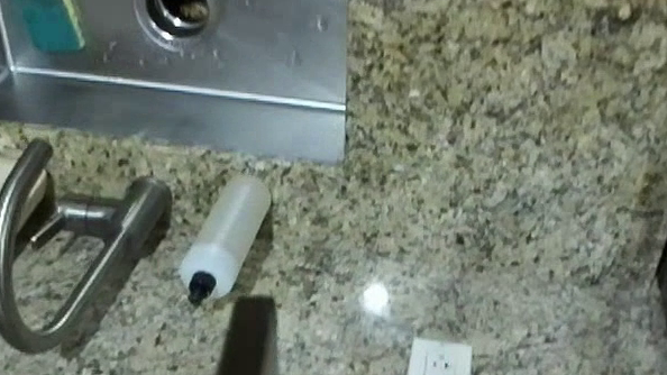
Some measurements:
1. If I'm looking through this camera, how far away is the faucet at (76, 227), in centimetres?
About 104.1 cm.
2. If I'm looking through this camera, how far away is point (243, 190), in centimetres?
About 101.7 cm.
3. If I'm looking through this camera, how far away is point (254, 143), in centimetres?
About 105.4 cm.
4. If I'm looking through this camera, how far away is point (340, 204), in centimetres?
About 103.1 cm.
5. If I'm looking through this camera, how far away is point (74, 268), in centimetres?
About 100.3 cm.
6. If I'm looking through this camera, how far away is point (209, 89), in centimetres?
About 115.3 cm.
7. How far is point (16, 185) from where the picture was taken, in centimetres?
About 74.9 cm.
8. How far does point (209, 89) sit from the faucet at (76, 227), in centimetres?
About 26.4 cm.
